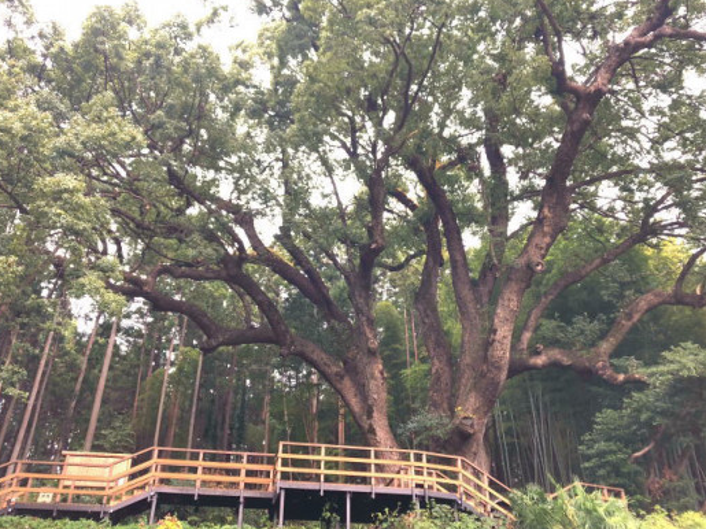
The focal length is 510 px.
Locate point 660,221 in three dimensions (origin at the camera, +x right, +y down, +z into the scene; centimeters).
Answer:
(915, -129, 1524)

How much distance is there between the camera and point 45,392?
27949mm

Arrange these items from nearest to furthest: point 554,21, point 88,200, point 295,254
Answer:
point 88,200 → point 554,21 → point 295,254

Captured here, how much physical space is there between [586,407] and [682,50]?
12182mm

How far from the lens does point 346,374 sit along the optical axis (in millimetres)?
15328

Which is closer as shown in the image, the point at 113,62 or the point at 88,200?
the point at 88,200

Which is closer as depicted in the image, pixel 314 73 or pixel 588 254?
pixel 314 73

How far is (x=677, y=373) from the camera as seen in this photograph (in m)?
13.6

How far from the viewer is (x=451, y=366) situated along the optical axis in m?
15.8

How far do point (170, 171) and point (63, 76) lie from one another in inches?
163

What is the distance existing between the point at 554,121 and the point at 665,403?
879cm

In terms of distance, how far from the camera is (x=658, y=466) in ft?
56.6

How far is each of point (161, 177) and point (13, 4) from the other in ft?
21.9

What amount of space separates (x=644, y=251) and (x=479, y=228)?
6.96 meters

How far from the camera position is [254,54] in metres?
16.5

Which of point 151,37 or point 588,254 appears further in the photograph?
point 588,254

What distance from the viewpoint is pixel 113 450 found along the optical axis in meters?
23.9

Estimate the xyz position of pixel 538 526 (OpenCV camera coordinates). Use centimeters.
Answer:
(338, 479, 952)

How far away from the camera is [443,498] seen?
11542 millimetres

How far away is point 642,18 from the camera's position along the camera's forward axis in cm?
1460

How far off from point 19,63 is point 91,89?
208 centimetres

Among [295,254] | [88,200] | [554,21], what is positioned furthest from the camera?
[295,254]

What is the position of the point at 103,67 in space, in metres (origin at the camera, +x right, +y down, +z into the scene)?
(-6.87, -5.42, 13.96)
